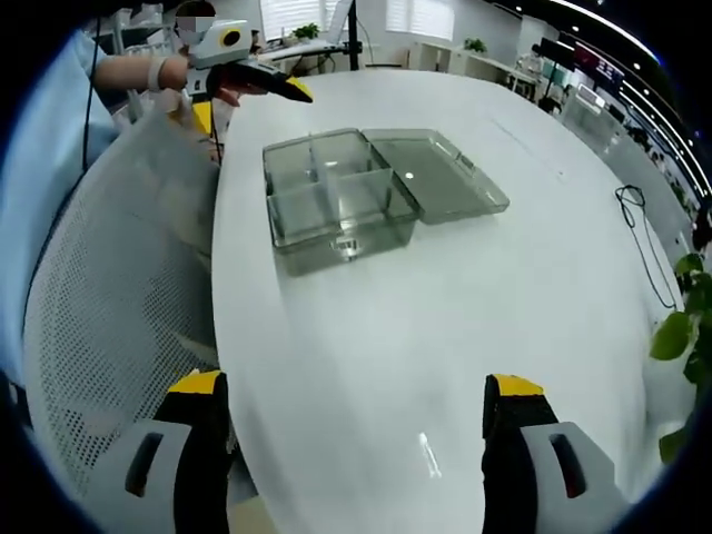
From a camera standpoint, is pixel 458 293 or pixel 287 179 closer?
pixel 458 293

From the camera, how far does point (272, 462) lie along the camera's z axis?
12.2 cm

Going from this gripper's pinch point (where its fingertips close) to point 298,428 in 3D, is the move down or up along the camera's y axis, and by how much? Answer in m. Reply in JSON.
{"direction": "down", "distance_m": 0.049}

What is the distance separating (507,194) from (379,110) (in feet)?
0.951

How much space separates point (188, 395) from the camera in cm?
7.1

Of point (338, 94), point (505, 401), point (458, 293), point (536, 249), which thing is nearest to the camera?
point (505, 401)

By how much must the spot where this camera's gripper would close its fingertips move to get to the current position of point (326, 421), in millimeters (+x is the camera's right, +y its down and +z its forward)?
(-26, 42, 15)

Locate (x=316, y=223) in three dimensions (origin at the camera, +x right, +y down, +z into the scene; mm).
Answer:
(-40, -49, 227)

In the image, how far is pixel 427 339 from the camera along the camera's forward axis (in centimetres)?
17.0

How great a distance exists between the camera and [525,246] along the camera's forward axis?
214 mm

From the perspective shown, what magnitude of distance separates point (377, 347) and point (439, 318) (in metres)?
0.055

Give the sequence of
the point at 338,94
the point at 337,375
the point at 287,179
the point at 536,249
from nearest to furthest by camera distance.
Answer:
the point at 337,375, the point at 536,249, the point at 287,179, the point at 338,94

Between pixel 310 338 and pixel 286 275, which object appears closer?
pixel 310 338

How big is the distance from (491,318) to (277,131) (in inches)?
16.41

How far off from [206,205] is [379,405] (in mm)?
320

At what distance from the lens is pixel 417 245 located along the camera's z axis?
21.4 cm

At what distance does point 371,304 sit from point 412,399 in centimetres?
8.1

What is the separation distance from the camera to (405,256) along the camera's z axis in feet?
0.682

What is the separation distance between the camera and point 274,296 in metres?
0.189

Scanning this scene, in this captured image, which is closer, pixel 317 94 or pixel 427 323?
pixel 427 323

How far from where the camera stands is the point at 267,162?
23.4 cm

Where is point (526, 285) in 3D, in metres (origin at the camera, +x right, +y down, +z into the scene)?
(0.169, 0.013, 0.191)

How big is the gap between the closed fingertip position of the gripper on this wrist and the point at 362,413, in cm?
4.1

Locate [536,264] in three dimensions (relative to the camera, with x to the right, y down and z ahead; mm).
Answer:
(195, -9, 203)

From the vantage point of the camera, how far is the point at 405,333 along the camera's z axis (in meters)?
0.173

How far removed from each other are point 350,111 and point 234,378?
46.0cm

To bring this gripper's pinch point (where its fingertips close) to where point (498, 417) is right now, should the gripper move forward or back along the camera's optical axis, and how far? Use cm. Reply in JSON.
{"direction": "back", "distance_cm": 6.0}
